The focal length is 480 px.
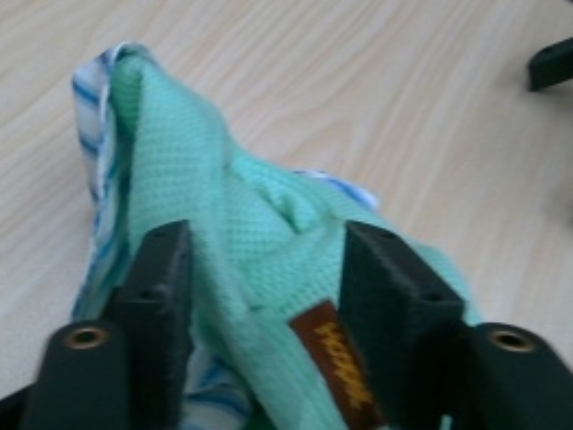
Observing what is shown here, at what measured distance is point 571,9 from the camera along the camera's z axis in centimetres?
35.3

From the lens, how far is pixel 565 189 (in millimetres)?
260

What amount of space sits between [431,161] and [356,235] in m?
0.162

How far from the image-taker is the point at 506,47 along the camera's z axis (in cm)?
31.2

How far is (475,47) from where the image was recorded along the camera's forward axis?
0.998 feet

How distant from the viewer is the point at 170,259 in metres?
0.082

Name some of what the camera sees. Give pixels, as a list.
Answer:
- small brown label (339, 367)

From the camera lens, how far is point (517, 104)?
0.286 meters

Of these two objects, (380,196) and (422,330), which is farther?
(380,196)

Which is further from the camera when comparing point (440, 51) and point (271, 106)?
point (440, 51)

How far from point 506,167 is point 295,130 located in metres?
0.110

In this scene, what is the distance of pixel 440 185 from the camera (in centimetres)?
23.8

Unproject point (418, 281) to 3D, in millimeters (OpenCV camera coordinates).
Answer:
(21, 11, 79)

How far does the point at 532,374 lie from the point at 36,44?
0.237 m

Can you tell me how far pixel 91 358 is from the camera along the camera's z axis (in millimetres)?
60

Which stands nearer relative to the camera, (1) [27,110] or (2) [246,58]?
(1) [27,110]

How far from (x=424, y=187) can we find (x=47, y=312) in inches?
6.83

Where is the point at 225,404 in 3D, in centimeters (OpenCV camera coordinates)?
(-1.8, 5.7, 13.9)
